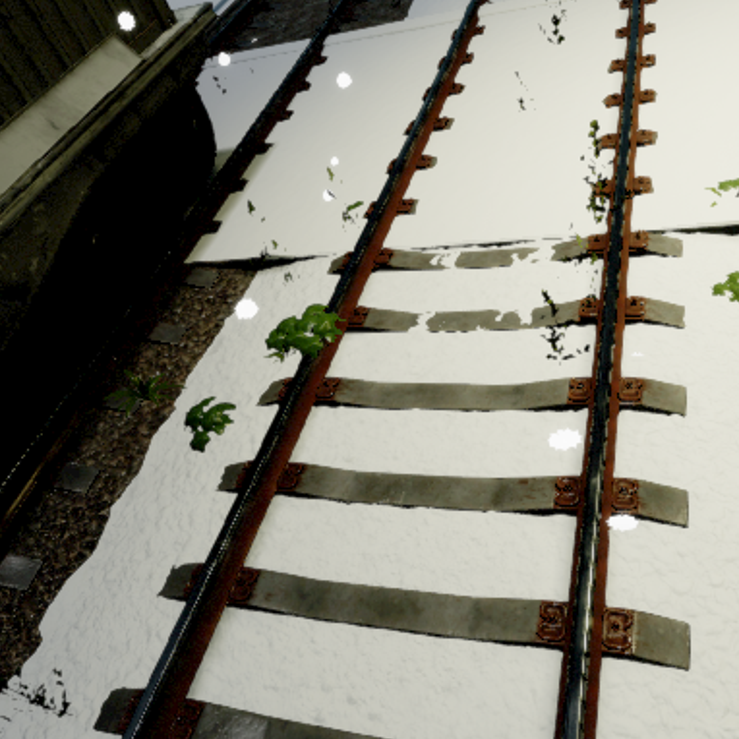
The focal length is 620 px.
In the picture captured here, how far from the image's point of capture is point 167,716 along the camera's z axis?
311 centimetres

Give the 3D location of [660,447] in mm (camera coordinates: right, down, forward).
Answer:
(1706, 462, 3418)

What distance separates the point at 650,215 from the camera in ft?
16.0

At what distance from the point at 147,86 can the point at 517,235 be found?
3517mm

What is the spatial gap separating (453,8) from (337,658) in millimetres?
9258

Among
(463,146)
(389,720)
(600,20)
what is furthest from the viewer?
(600,20)

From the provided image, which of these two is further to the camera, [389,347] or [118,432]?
[118,432]

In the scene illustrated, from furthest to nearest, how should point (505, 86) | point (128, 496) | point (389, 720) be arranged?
1. point (505, 86)
2. point (128, 496)
3. point (389, 720)

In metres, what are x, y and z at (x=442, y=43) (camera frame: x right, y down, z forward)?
(1.00, -4.14, 8.63)

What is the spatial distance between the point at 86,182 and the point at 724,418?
5165 millimetres

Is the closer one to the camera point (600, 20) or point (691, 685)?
point (691, 685)

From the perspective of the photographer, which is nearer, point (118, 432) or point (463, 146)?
point (118, 432)

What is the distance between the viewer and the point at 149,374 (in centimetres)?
556

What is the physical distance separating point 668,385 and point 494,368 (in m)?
1.16

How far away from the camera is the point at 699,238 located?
15.2ft

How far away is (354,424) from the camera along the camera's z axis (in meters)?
4.34

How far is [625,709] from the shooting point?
8.15 feet

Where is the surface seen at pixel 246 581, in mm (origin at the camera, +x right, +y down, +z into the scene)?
(-700, 1241, 3550)

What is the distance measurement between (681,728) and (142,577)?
10.5 ft

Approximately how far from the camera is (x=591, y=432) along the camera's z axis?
3.37 meters

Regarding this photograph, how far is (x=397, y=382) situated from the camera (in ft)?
14.7

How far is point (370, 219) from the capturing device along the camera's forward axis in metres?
5.68

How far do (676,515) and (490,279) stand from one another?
252 centimetres
